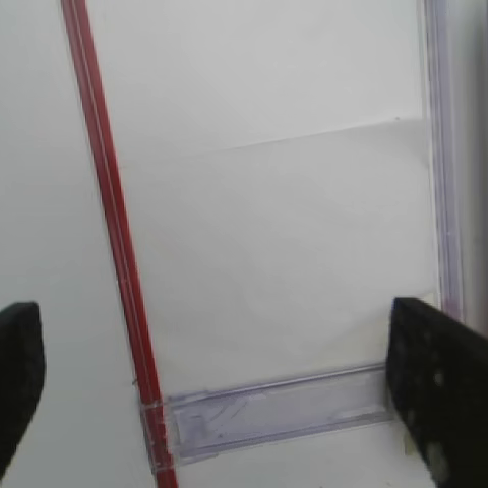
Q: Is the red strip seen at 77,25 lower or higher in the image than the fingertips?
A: higher
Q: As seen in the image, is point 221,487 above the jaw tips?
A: no
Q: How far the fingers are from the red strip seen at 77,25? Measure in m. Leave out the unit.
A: 0.170
